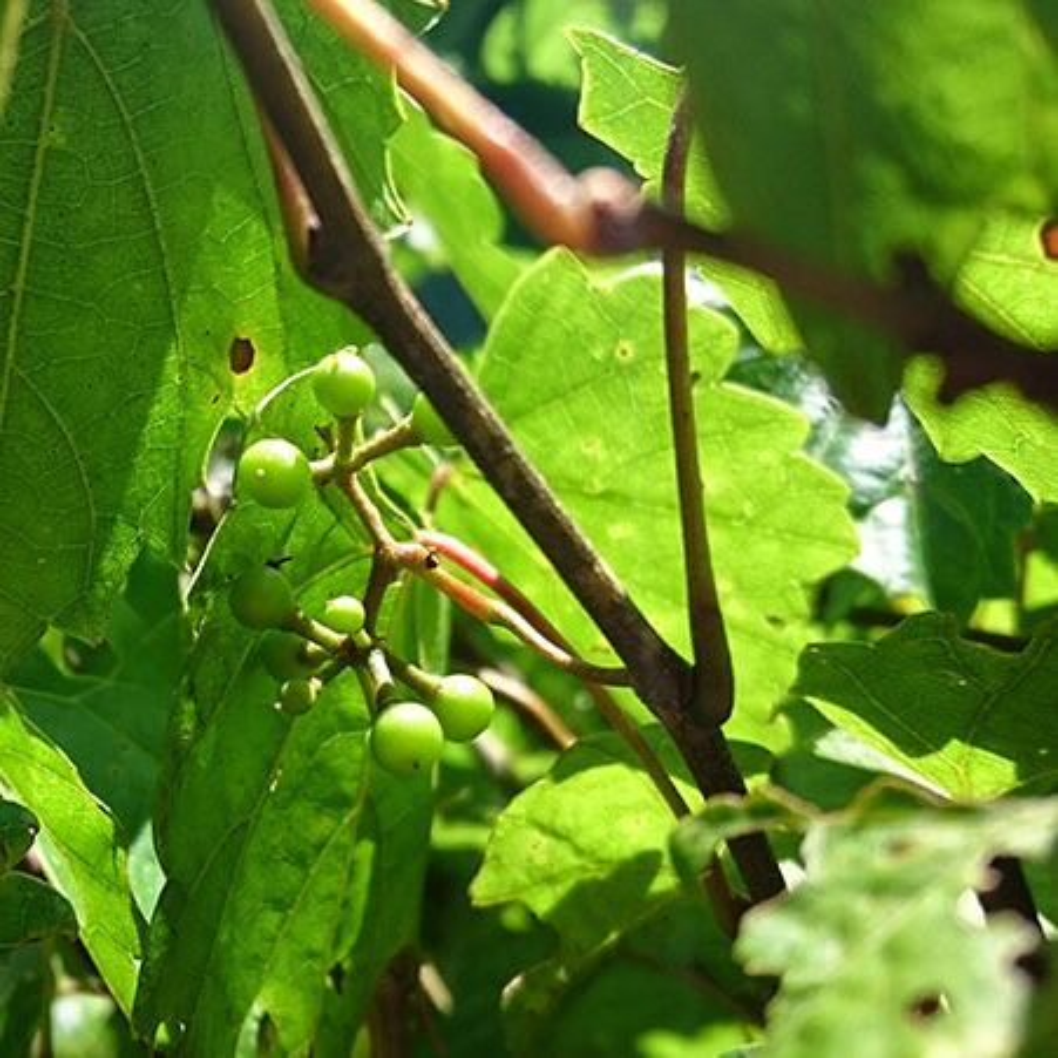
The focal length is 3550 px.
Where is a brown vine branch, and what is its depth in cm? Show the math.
Position in the image: (686, 453)
Edge pixels: (681, 92), (714, 721)
Apparent size = sqrt((714 - 681)^2 + (721 - 92)^2) = 630 px
True size ≈ 6.3 cm
Distance from the camera = focal length * true size / apparent size = 3550 * 6.3 / 630 = 35.5 cm
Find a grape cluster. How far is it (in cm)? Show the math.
Position in the image: (346, 615)
Edge pixels: (313, 371), (392, 770)
Apparent size = sqrt((392 - 313)^2 + (770 - 371)^2) = 407 px
True size ≈ 4.5 cm
Distance from the camera = focal length * true size / apparent size = 3550 * 4.5 / 407 = 39.3 cm
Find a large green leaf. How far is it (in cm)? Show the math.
Position in the image: (632, 482)
Edge pixels: (510, 294), (801, 641)
Apparent size = sqrt((801 - 510)^2 + (641 - 294)^2) = 453 px
True size ≈ 5.9 cm
Distance from the camera = focal length * true size / apparent size = 3550 * 5.9 / 453 = 46.2 cm
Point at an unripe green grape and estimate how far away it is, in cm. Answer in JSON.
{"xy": [275, 472], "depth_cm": 39.0}
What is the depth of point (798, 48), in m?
0.315
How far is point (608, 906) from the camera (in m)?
0.441
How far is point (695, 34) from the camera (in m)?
0.315
